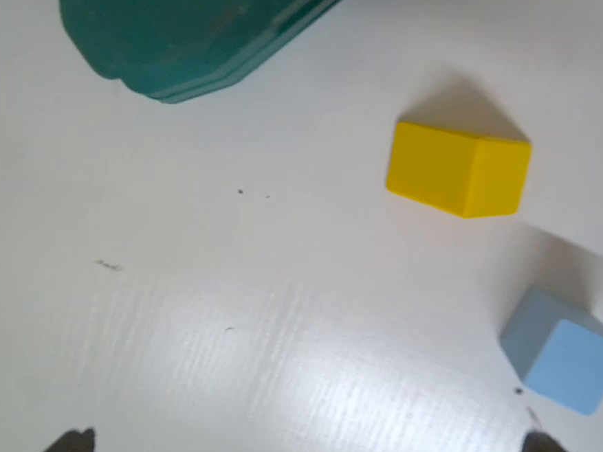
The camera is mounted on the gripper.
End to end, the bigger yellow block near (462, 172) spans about 52 mm.
